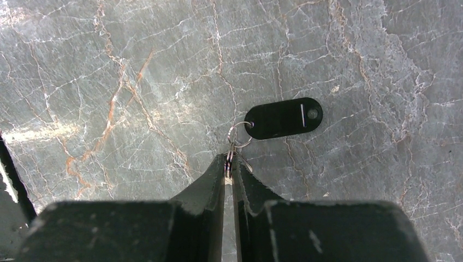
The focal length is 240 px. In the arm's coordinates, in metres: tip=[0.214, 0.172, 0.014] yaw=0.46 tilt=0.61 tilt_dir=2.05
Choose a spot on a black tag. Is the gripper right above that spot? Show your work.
Black tag: pixel (288, 117)
Spot straight below the gripper: (228, 153)
Offset right in the image ≈ 0.038 m
Offset up in the image ≈ 0.026 m
Image right, in the arm's axes = (cos(yaw), sin(yaw)) = (cos(0.46), sin(0.46)) = (0.896, 0.444)
Image up, in the arm's axes = (-sin(yaw), cos(yaw)) = (-0.444, 0.896)
Move = offset right × image right + offset up × image up = 0.038 × (0.896, 0.444) + 0.026 × (-0.444, 0.896) = (0.023, 0.040) m
Target = tip + move = (0.214, 0.172) + (0.023, 0.040) = (0.237, 0.212) m
Length of the move = √(0.023² + 0.040²) = 0.046 m
Lined up (within 0.02 m)? 0.046 ≥ 0.02, so no
